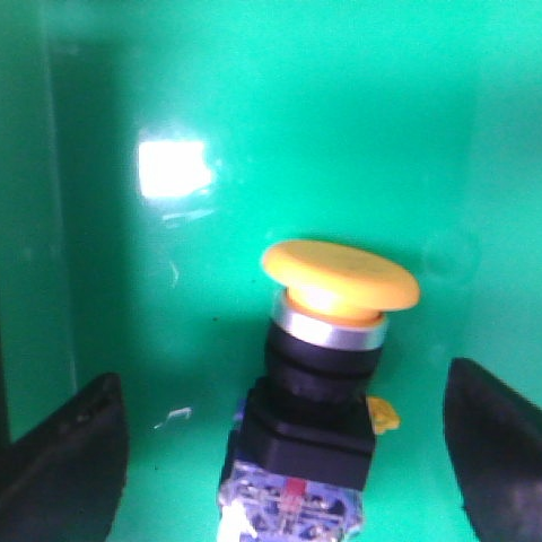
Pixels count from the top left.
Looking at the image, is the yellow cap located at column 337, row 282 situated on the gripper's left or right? right
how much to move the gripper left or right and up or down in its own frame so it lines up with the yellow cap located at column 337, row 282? right: 10 mm, up: 24 mm
